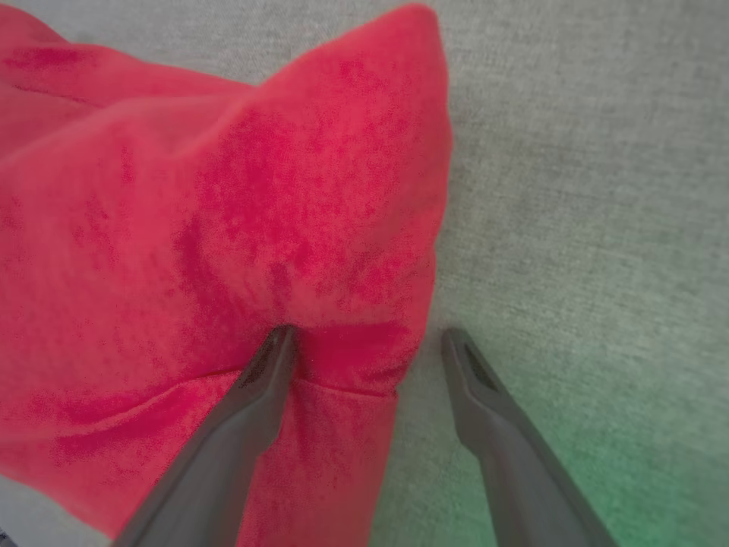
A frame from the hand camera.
[request] Measure the spot at pixel [585, 316] to the spot at pixel [595, 447], straight line. Use cm. Round it. Number only.
[reply] 3
[request] Measure the spot at pixel [512, 263] to the spot at pixel [557, 88], straight line. Use cm. Round it. Number only.
[reply] 5
[request] Measure the spot at pixel [557, 504] to the spot at pixel [563, 433], straight line. Use cm. Round it. Number only.
[reply] 3
[request] How far does the spot at pixel [591, 145] lie from the point of view of this shot, in cm? Round it. Number only.
[reply] 10
[request] From this vantage point, how far off is the spot at pixel [557, 88], in cm? Round it. Number only.
[reply] 11
[request] 9 centimeters: is the spot at pixel [557, 504] farther than that from the camera?
[reply] no
[request] Estimate how far from the lens the spot at pixel [563, 433] is. Use cm. Round it. Number only.
[reply] 9
